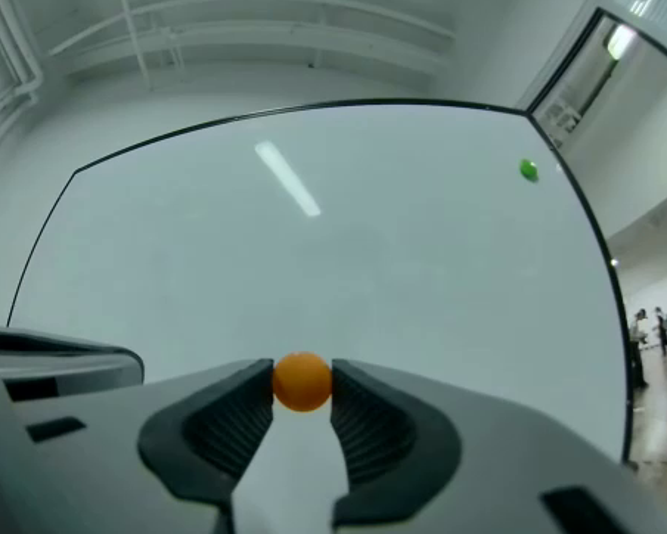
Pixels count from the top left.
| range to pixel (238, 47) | 1303 mm |
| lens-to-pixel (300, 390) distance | 101 mm |
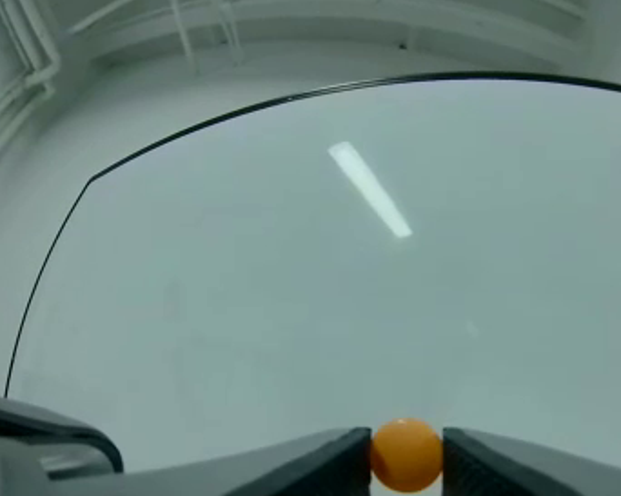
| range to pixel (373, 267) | 189 mm |
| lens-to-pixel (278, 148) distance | 320 mm |
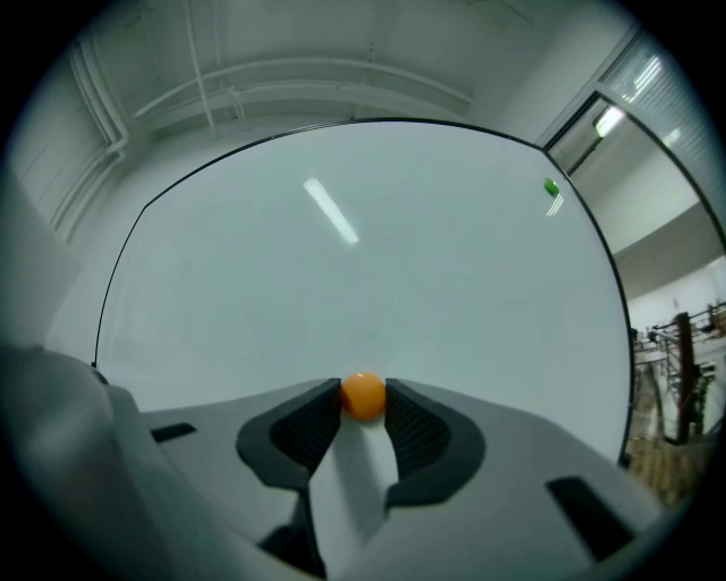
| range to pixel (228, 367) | 119 mm |
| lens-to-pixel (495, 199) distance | 150 mm |
